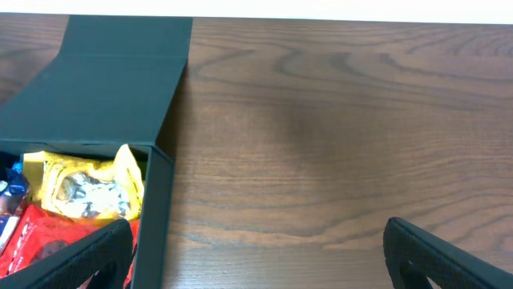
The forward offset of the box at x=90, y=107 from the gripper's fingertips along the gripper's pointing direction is 8.9 in.
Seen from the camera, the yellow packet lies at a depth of 11.2 in.
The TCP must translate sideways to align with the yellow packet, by 7.2 in left.
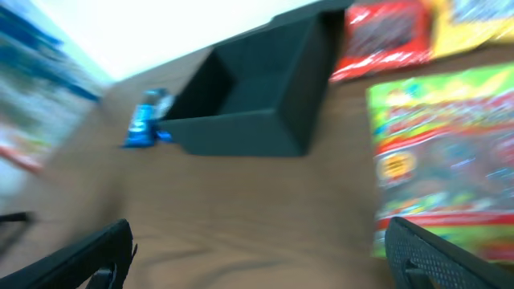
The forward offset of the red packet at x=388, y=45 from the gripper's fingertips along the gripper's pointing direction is 10.2 in.
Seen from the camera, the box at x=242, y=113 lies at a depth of 10.4 in.
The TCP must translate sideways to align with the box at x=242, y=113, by 0.5 in left.
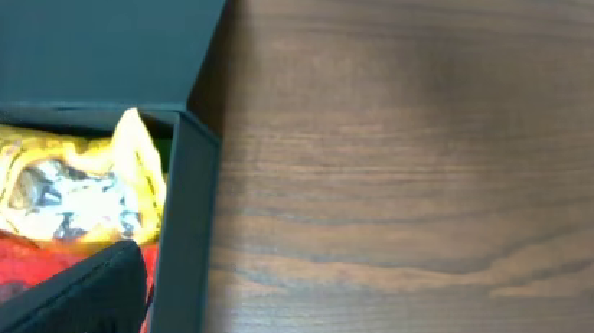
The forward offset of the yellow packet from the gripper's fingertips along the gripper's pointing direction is 6.4 in.
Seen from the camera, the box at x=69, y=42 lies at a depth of 12.2 in.
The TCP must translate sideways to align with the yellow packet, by 7.2 in left.
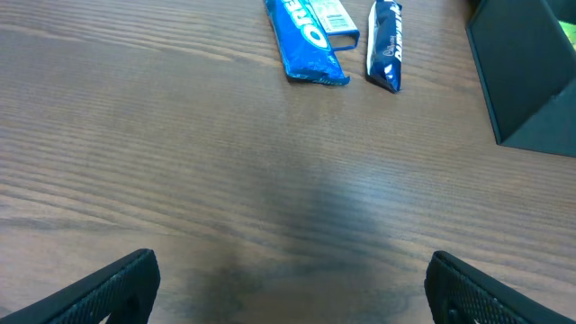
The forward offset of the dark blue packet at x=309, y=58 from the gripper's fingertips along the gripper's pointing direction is 7.7 in.
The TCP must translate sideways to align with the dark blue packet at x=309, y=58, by 0.7 in right.
